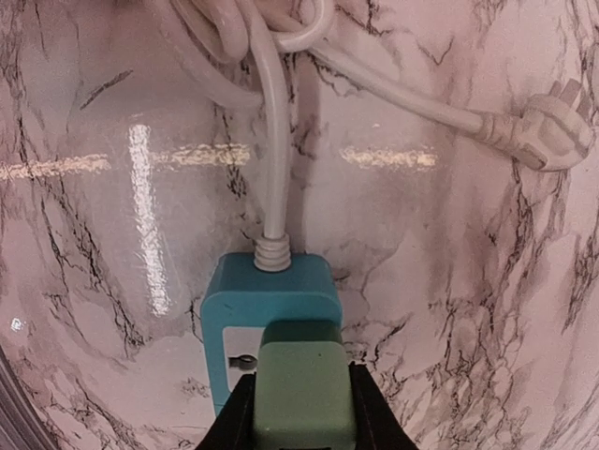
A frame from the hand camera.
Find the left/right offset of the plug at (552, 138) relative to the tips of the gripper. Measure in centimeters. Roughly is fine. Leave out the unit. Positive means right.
10

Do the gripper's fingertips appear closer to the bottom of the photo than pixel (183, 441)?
no

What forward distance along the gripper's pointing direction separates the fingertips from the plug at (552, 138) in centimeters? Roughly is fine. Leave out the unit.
4

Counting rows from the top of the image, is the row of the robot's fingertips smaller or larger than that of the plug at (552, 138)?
larger

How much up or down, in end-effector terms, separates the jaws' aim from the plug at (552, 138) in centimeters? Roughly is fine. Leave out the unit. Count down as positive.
-8

